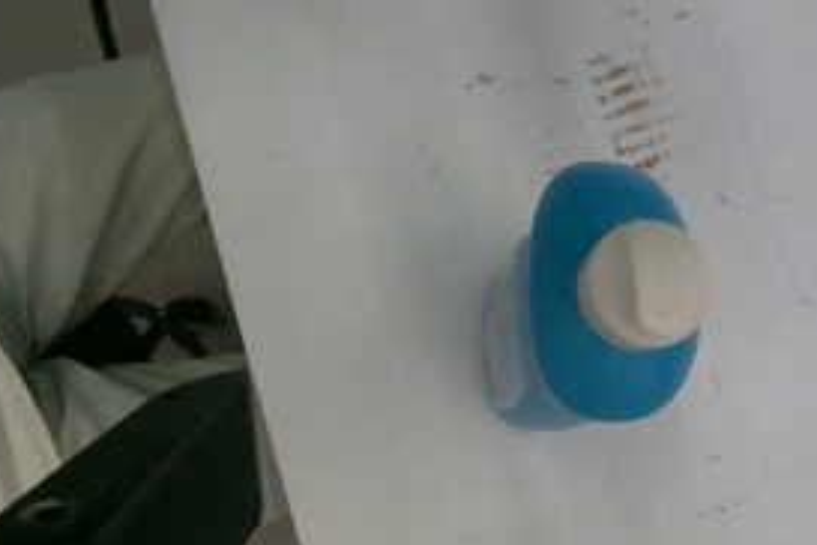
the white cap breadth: 1.2 in.
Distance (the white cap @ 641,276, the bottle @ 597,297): 0.5 in.
